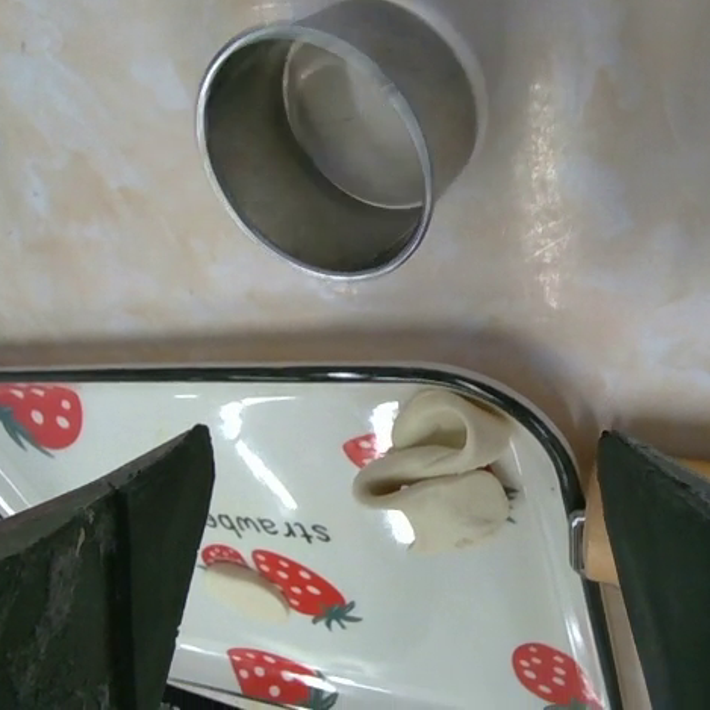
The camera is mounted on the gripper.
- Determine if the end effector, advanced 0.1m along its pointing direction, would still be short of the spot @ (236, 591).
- No.
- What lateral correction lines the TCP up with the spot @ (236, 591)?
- Left 0.098m.
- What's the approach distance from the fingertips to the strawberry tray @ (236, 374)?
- Approx. 0.064m.
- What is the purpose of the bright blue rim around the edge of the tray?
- The rim of the tray is not bright blue; it is black.
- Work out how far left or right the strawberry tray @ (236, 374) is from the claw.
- Left 0.062m.
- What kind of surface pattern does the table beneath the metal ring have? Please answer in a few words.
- Mottled, marble-like pattern
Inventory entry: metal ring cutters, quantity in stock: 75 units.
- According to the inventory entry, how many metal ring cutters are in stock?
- The inventory entry states that 75 units are in stock.
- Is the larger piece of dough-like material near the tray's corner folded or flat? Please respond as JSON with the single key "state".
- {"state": "folded"}
